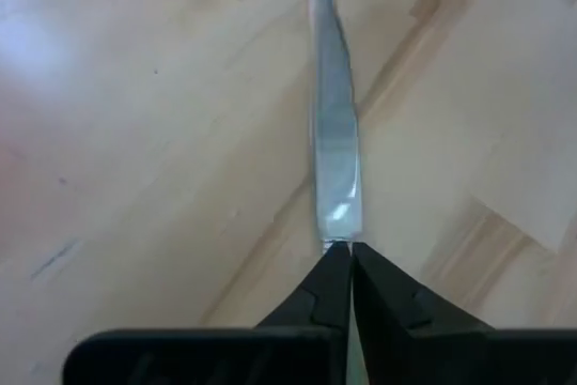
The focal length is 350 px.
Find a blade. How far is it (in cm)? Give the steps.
Pixel: (333, 116)
Edge pixels: (311, 122), (355, 120)
Span in the image = sqrt((355 - 311)^2 + (122 - 120)^2) = 44 px
True span: about 1.9 cm
Distance = focal length * true span / span in the image = 350 * 1.9 / 44 = 15.1 cm
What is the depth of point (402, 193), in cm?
14.0
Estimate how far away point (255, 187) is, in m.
0.135
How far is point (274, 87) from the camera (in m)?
0.148
